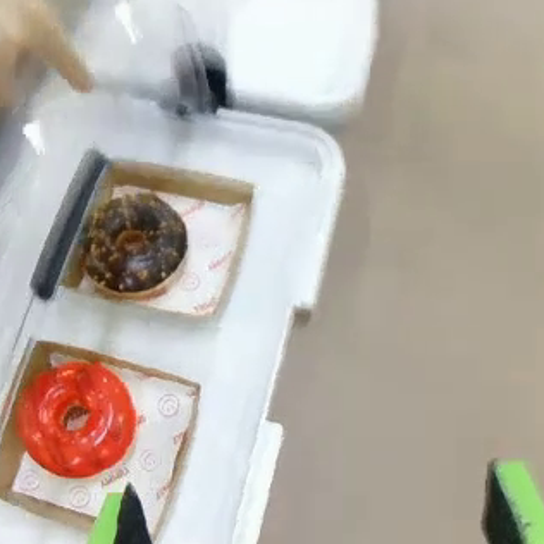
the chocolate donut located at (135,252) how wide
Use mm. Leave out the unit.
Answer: 85
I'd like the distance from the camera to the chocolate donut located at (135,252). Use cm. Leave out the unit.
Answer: 51.1
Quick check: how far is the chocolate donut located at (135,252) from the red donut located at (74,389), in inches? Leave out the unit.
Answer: 5.0
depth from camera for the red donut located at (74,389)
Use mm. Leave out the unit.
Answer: 462
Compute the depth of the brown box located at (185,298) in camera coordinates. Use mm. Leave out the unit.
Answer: 519
